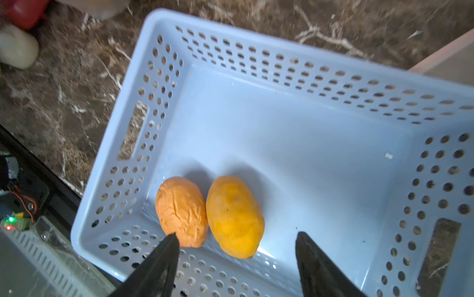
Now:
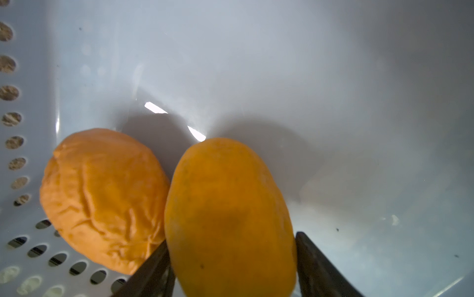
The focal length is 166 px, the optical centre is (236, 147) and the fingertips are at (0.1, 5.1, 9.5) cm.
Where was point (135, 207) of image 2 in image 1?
[191, 209]
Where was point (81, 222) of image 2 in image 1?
[172, 213]
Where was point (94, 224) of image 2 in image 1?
[176, 214]
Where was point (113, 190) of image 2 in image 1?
[184, 201]
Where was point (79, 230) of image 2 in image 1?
[171, 217]
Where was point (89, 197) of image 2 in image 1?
[176, 203]
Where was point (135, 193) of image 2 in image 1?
[191, 203]
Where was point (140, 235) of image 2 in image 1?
[193, 222]
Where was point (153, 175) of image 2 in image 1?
[197, 196]
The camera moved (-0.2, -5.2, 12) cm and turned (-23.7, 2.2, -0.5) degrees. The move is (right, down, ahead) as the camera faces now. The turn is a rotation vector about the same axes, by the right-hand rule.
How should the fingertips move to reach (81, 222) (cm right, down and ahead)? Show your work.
In image 1: (172, 213)
Lens distortion: small
Without the rotation = (172, 213) rotated by (23.7, -2.2, 0.5) degrees = (169, 141)
Shift in x = 169 − 81 = 88 px
Pixels from centre = 169 − 236 = -67 px
Depth = (focal length × move right − pixels from centre × move ahead) ÷ shift = (166 × (-0.2) − (-67) × 12) ÷ 88 = (-33.2 − (-804)) ÷ 88 = 770.8 ÷ 88 = 8.8 cm
Right of the camera ≈ -8.2 cm
Down from the camera ≈ 3.7 cm
Offset = (right, down, depth) − fingertips = (-8.2, 3.7, 8.8) − (0.1, 5.1, 9.5) = (-8.3, -1.4, -0.7) cm
Would the fingertips close on that exact spot? no
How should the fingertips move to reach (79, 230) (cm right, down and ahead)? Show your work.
In image 1: (171, 217)
Lens distortion: small
Without the rotation = (171, 217) rotated by (23.7, -2.2, 0.5) degrees = (169, 144)
Shift in x = 169 − 79 = 90 px
Pixels from centre = 169 − 236 = -67 px
Depth = (focal length × move right − pixels from centre × move ahead) ÷ shift = (166 × (-0.2) − (-67) × 12) ÷ 90 = (-33.2 − (-804)) ÷ 90 = 770.8 ÷ 90 = 8.6 cm
Right of the camera ≈ -8.2 cm
Down from the camera ≈ 4.0 cm
Offset = (right, down, depth) − fingertips = (-8.2, 4.0, 8.6) − (0.1, 5.1, 9.5) = (-8.3, -1.1, -0.9) cm
Would the fingertips close on that exact spot? no
